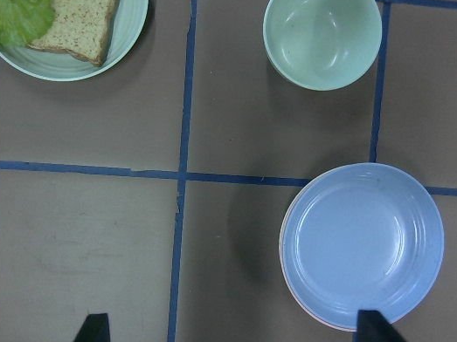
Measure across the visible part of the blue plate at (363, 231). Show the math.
Actual size ≈ 20.1 cm
Edges: (281, 262), (442, 227)
Size in pixels = √((442 - 281)² + (262 - 227)²) = 165 px
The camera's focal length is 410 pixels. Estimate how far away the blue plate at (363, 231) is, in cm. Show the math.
Depth = focal length · actual size / size in pixels = 410 · 20.1 / 165 = 49.9 cm
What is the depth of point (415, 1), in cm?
51.5
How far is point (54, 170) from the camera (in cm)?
50.2
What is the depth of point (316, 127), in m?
0.517
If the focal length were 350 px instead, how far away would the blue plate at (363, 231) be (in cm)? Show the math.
Depth = focal length · actual size / size in pixels = 350 · 20.1 / 165 = 42.6 cm
